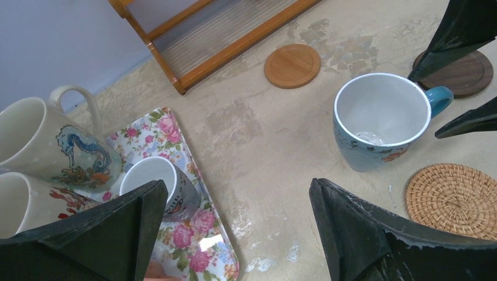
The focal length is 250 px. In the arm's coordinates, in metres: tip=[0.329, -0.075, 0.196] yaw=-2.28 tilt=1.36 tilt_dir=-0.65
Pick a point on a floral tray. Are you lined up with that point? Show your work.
Floral tray: at (194, 253)
Spot straight below the gripper: (284, 236)
Offset right in the picture ≈ -0.113 m
Offset up in the picture ≈ -0.017 m
Picture right, in the arm's axes = (cos(yaw), sin(yaw)) = (cos(-2.28), sin(-2.28)) = (-0.651, -0.759)
Picture up, in the arm's axes = (-sin(yaw), cos(yaw)) = (0.759, -0.651)
Move = offset right × picture right + offset up × picture up = -0.113 × (-0.651, -0.759) + (-0.017) × (0.759, -0.651) = (0.061, 0.097) m
Goal = tip + move = (0.329, -0.075) + (0.061, 0.097) = (0.390, 0.022) m
Length of the move = √(0.061² + 0.097²) = 0.115 m
Lined up (within 0.02 m)? 0.115 ≥ 0.02, so no
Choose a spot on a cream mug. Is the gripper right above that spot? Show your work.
Cream mug: at (50, 150)
Spot straight below the gripper: (284, 236)
Offset right in the picture ≈ -0.247 m
Offset up in the picture ≈ 0.082 m
Picture right, in the arm's axes = (cos(yaw), sin(yaw)) = (cos(-2.28), sin(-2.28)) = (-0.651, -0.759)
Picture up, in the arm's axes = (-sin(yaw), cos(yaw)) = (0.759, -0.651)
Move = offset right × picture right + offset up × picture up = -0.247 × (-0.651, -0.759) + 0.082 × (0.759, -0.651) = (0.223, 0.134) m
Goal = tip + move = (0.329, -0.075) + (0.223, 0.134) = (0.552, 0.059) m
Length of the move = √(0.223² + 0.134²) = 0.260 m
Lined up (within 0.02 m)? 0.260 ≥ 0.02, so no
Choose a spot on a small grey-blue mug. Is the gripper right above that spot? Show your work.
Small grey-blue mug: at (385, 109)
Spot straight below the gripper: (284, 236)
Offset right in the picture ≈ 0.129 m
Offset up in the picture ≈ 0.116 m
Picture right, in the arm's axes = (cos(yaw), sin(yaw)) = (cos(-2.28), sin(-2.28)) = (-0.651, -0.759)
Picture up, in the arm's axes = (-sin(yaw), cos(yaw)) = (0.759, -0.651)
Move = offset right × picture right + offset up × picture up = 0.129 × (-0.651, -0.759) + 0.116 × (0.759, -0.651) = (0.004, -0.173) m
Goal = tip + move = (0.329, -0.075) + (0.004, -0.173) = (0.333, -0.248) m
Length of the move = √(0.004² + (-0.173)²) = 0.173 m
Lined up (within 0.02 m)? 0.173 ≥ 0.02, so no
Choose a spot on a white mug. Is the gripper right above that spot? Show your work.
White mug: at (154, 168)
Spot straight below the gripper: (284, 236)
Offset right in the picture ≈ -0.132 m
Offset up in the picture ≈ 0.065 m
Picture right, in the arm's axes = (cos(yaw), sin(yaw)) = (cos(-2.28), sin(-2.28)) = (-0.651, -0.759)
Picture up, in the arm's axes = (-sin(yaw), cos(yaw)) = (0.759, -0.651)
Move = offset right × picture right + offset up × picture up = -0.132 × (-0.651, -0.759) + 0.065 × (0.759, -0.651) = (0.135, 0.058) m
Goal = tip + move = (0.329, -0.075) + (0.135, 0.058) = (0.464, -0.017) m
Length of the move = √(0.135² + 0.058²) = 0.147 m
Lined up (within 0.02 m)? 0.147 ≥ 0.02, so no
